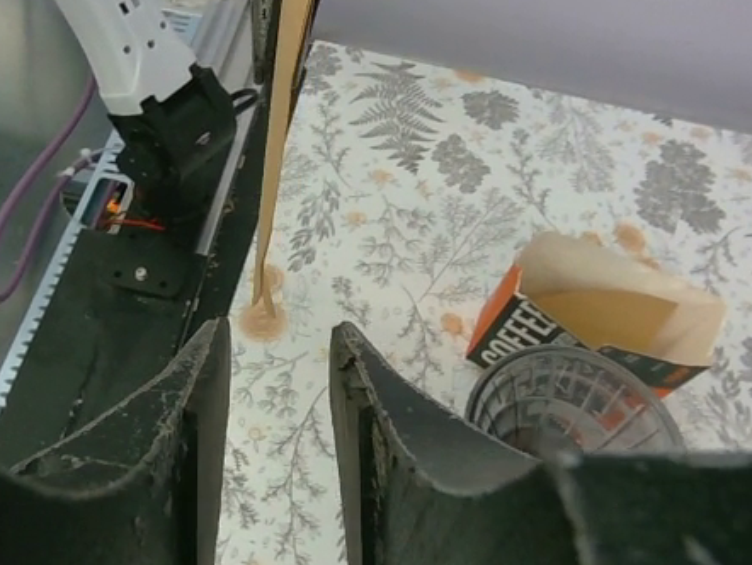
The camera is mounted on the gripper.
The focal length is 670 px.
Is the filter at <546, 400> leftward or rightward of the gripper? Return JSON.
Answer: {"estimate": "right"}
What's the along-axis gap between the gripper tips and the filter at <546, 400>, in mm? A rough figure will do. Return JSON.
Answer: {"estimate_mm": 82}
